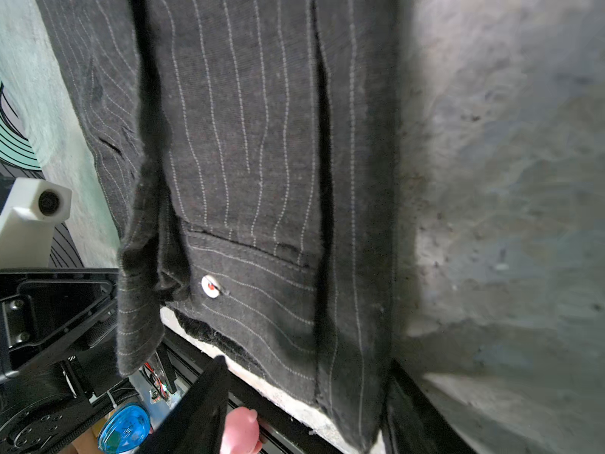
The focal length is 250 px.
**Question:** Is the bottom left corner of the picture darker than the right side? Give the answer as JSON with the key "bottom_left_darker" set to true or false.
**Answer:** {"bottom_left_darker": true}

**Question:** Compute the norm of the vector from the shirt at pixel <242, 117> to the point at <74, 280>. Report lengths in centimeters.
**Answer:** 19.6

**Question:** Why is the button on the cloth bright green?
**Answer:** The button is actually white, with a bit of red at its centre.

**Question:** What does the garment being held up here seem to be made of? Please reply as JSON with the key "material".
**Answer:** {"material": "woven fabric"}

